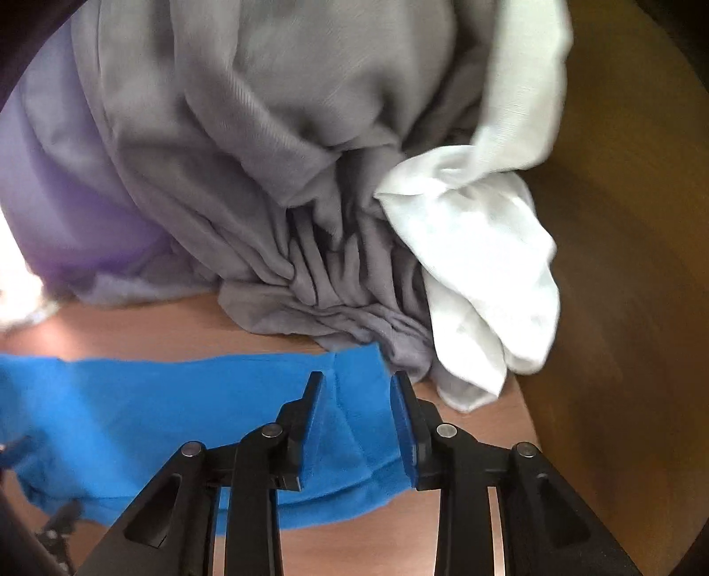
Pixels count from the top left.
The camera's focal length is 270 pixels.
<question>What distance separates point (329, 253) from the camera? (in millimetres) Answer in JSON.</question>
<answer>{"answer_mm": 212}</answer>
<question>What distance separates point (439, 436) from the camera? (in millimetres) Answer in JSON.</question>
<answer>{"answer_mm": 71}</answer>
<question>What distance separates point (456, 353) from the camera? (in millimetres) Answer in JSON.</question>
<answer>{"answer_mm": 165}</answer>
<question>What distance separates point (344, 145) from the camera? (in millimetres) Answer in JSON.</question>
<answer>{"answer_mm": 127}</answer>
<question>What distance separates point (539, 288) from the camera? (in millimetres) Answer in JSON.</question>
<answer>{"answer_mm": 141}</answer>
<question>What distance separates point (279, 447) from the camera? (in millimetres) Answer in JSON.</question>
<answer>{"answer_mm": 70}</answer>
